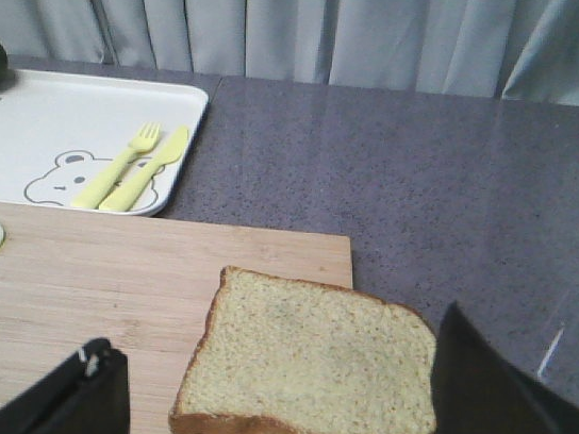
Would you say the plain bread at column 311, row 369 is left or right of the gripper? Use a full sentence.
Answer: Measured against the claw, the plain bread at column 311, row 369 lies right.
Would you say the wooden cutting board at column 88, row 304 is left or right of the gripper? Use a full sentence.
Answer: Measured against the claw, the wooden cutting board at column 88, row 304 lies left.
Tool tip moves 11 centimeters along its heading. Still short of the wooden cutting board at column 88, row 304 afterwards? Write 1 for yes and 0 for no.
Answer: 1
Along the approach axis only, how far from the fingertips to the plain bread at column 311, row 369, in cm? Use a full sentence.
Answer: In the pointing direction, the distance still to close between the jaws and the plain bread at column 311, row 369 is 15.0 centimeters.
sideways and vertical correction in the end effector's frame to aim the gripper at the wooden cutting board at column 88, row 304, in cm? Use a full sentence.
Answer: The sideways and vertical offset from the gripper's axis to the wooden cutting board at column 88, row 304 is 12.0 centimeters left and 9.6 centimeters down.
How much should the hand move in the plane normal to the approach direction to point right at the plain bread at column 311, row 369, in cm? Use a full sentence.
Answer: The sideways and vertical offset from the gripper's axis to the plain bread at column 311, row 369 is 2.1 centimeters right and 10.6 centimeters down.
